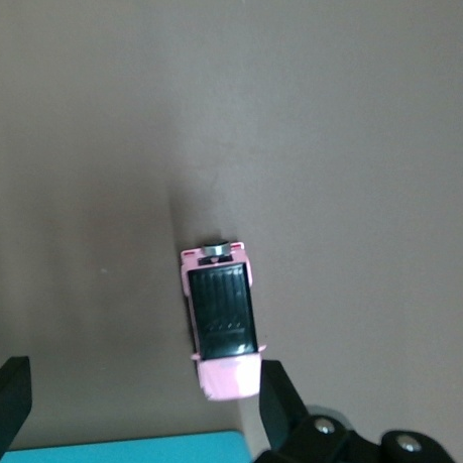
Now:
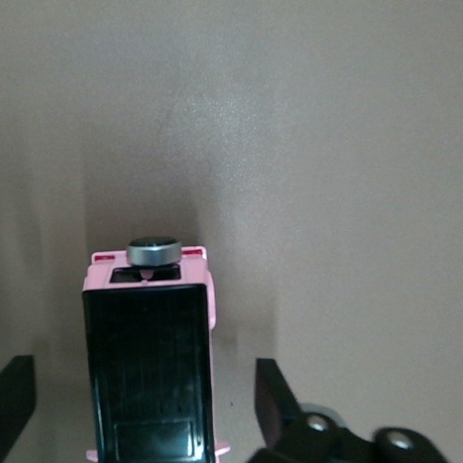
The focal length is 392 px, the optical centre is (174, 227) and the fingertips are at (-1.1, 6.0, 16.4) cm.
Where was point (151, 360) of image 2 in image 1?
[223, 301]
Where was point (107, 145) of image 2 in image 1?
[182, 195]
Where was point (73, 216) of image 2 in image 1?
[166, 233]
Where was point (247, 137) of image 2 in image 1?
[262, 183]
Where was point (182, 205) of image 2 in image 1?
[227, 225]
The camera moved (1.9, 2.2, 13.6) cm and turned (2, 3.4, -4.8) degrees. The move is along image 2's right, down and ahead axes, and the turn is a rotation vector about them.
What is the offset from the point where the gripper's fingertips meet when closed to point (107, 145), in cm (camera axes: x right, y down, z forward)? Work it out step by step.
Match in image 1: (182, 195)
Lens distortion: small
Corrected for the turn = (182, 195) rotated by (-2, -3.4, 4.8) degrees = (161, 209)
Disparity in y = 209 − 145 = 64 px
Pixels from centre = 209 − 227 = -18 px
Depth = (focal length × move down − pixels from centre × move ahead) ÷ disparity = (392 × 2.2 − (-18) × 13.6) ÷ 64 = (862.4 − (-244.8)) ÷ 64 = 1107.2 ÷ 64 = 17.3 cm
Right of the camera = (x − centre x) × depth ÷ focal length = (107 − 174) × 17.3 ÷ 392 = -3.0 cm
Down from the camera = (y − centre y) × depth ÷ focal length = (145 − 227) × 17.3 ÷ 392 = -3.6 cm
Offset = (right, down, depth) − fingertips = (-3.0, -3.6, 17.3) − (-1.1, 6.0, 16.4) = (-1.9, -9.6, 0.9) cm
Between the fingers? no
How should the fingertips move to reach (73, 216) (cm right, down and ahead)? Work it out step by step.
Match in image 1: (166, 233)
Lens distortion: small
Corrected for the turn = (166, 233) rotated by (-2, -3.4, 4.8) degrees = (142, 245)
Disparity in x = 142 − 73 = 69 px
Pixels from centre = 142 − 174 = -32 px
Depth = (focal length × move right − pixels from centre × move ahead) ÷ disparity = (392 × 1.9 − (-32) × 13.6) ÷ 69 = (744.8 − (-435.2)) ÷ 69 = 1180 ÷ 69 = 17.1 cm
Right of the camera = (x − centre x) × depth ÷ focal length = (73 − 174) × 17.1 ÷ 392 = -4.4 cm
Down from the camera = (y − centre y) × depth ÷ focal length = (216 − 227) × 17.1 ÷ 392 = -0.5 cm
Offset = (right, down, depth) − fingertips = (-4.4, -0.5, 17.1) − (-1.1, 6.0, 16.4) = (-3.3, -6.5, 0.7) cm
Between the fingers? no
